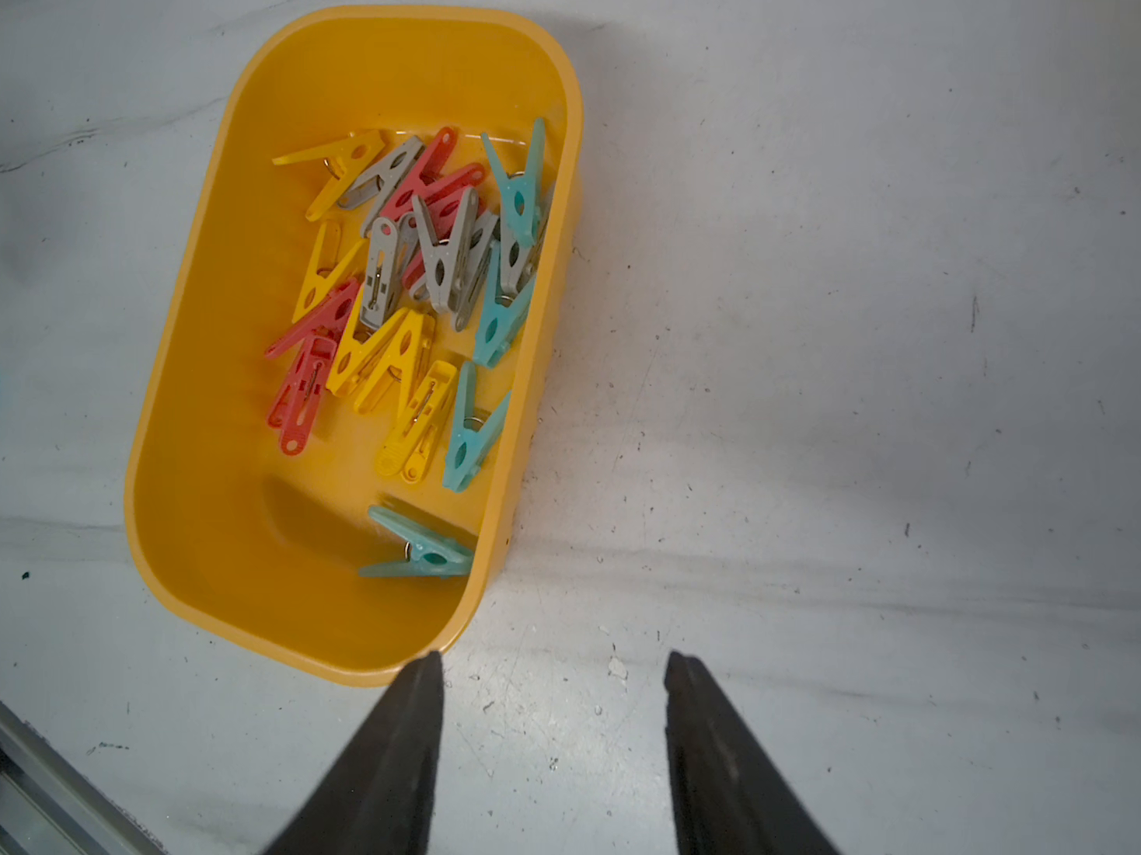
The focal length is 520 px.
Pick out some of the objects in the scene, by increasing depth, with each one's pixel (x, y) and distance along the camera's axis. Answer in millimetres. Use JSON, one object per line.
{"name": "yellow clothespin", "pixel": [407, 451], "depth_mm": 233}
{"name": "blue clothespin", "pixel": [469, 447], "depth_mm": 241}
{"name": "blue clothespin", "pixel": [430, 553], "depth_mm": 241}
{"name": "blue clothespin", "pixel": [518, 195], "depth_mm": 244}
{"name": "blue clothespin", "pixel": [500, 324], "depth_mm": 247}
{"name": "yellow clothespin", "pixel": [406, 357], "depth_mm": 252}
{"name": "gray clothespin", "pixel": [473, 270], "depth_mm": 253}
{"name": "gray clothespin", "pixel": [380, 289], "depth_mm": 254}
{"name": "red clothespin", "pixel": [295, 408], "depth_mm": 257}
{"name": "yellow plastic tray", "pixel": [256, 547], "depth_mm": 258}
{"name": "yellow clothespin", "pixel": [354, 357], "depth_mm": 260}
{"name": "red clothespin", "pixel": [329, 317], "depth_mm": 262}
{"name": "red clothespin", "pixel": [421, 181], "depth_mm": 267}
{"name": "yellow clothespin", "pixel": [344, 159], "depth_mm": 271}
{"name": "gray clothespin", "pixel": [383, 177], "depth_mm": 272}
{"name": "yellow clothespin", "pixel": [317, 284], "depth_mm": 273}

